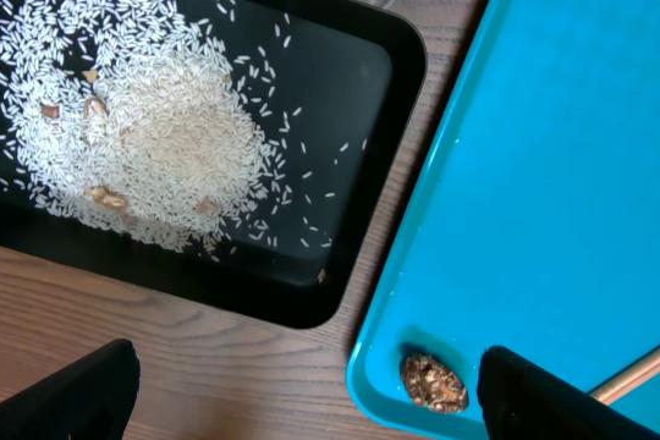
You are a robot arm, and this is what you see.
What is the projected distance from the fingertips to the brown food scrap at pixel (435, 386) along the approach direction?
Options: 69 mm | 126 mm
126 mm

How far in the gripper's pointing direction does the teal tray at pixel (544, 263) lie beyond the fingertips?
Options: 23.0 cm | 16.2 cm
16.2 cm

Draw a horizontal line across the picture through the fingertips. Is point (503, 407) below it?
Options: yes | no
yes

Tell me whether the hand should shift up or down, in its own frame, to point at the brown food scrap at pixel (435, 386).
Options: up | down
down

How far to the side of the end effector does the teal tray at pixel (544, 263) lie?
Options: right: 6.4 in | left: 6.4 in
right: 6.4 in

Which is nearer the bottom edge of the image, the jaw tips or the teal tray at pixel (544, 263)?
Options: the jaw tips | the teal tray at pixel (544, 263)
the jaw tips

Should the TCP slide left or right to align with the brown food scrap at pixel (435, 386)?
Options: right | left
right

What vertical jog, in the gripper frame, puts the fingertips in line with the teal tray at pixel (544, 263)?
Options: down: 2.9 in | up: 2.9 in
down: 2.9 in

